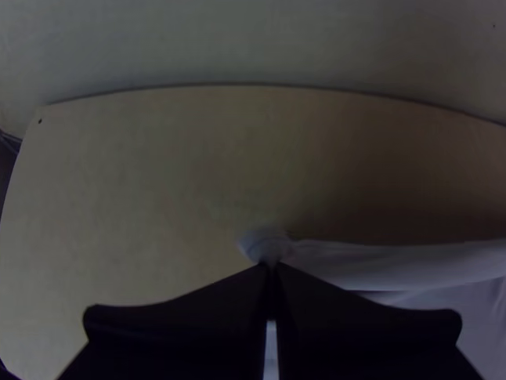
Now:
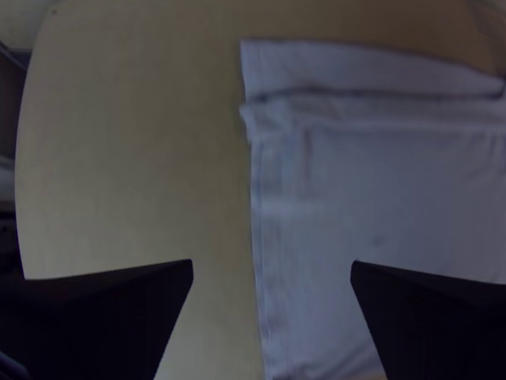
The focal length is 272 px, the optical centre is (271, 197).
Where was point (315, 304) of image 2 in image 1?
out of view
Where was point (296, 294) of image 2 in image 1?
out of view
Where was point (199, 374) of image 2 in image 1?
out of view
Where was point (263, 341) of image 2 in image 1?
out of view
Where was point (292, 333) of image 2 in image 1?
out of view
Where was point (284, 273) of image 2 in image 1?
out of view
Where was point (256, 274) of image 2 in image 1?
out of view
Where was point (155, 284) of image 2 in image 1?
on the gripper
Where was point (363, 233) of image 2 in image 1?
out of view
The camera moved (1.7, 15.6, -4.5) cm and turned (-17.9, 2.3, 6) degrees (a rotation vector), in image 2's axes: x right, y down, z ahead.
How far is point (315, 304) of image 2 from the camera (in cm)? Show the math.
In image 1: out of view, so can't triangulate
Estimated depth ≈ 25.8 cm
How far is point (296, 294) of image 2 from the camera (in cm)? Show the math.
In image 1: out of view, so can't triangulate
Estimated depth ≈ 25.7 cm
